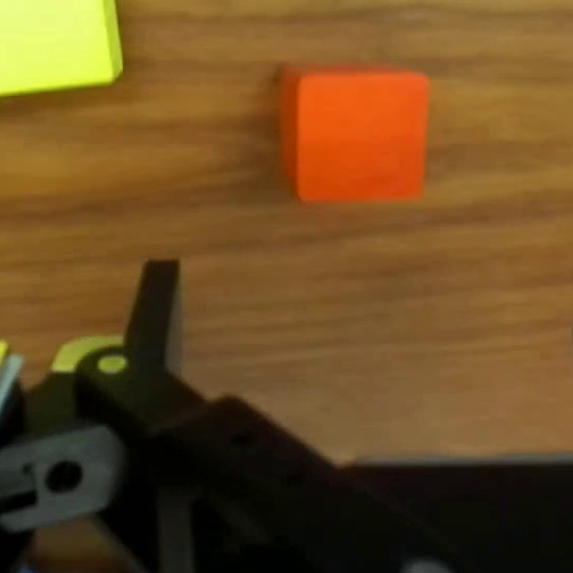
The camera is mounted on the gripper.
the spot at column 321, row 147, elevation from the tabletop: 3.7 cm
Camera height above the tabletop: 20.5 cm
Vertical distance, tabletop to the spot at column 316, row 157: 3.7 cm
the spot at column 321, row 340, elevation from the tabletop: 0.0 cm
